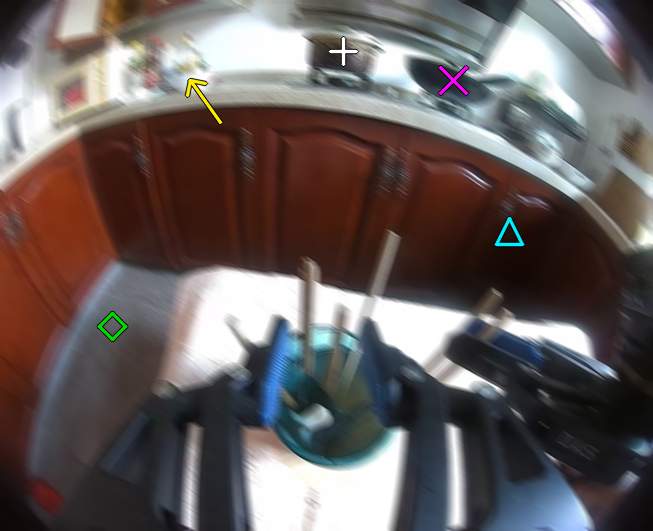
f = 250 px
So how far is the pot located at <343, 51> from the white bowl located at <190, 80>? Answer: 19.2 inches
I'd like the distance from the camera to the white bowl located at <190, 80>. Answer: 21.6 inches
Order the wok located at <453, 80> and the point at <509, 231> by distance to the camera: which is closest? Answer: the wok located at <453, 80>
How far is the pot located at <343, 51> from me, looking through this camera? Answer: 21.7 inches
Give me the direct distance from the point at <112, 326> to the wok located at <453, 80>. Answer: 64.1 inches
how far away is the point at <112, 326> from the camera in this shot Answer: 31.8 inches
